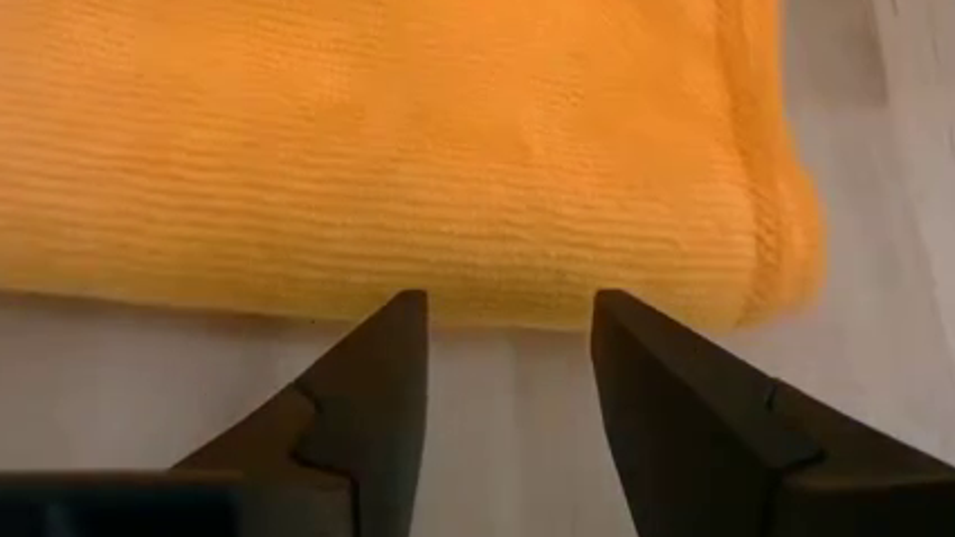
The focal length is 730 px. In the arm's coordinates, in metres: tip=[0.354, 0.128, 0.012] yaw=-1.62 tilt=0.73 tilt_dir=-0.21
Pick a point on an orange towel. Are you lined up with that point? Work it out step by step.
Orange towel: pixel (192, 55)
Spot straight below the gripper: (484, 348)
Gap right in the picture ~ -0.053 m
Gap up in the picture ~ 0.040 m
Picture right, in the arm's axes = (cos(yaw), sin(yaw)) = (cos(-1.62), sin(-1.62)) = (-0.049, -0.999)
Picture up, in the arm's axes = (-sin(yaw), cos(yaw)) = (0.999, -0.049)
Move = gap right * picture right + gap up * picture up = -0.053 * (-0.049, -0.999) + 0.040 * (0.999, -0.049) = (0.043, 0.051) m
New position = tip + move = (0.354, 0.128) + (0.043, 0.051) = (0.397, 0.179) m
Length of the move = sqrt(0.043**2 + 0.051**2) = 0.067 m
Lined up (within 0.02 m)? 0.067 >= 0.02, so no
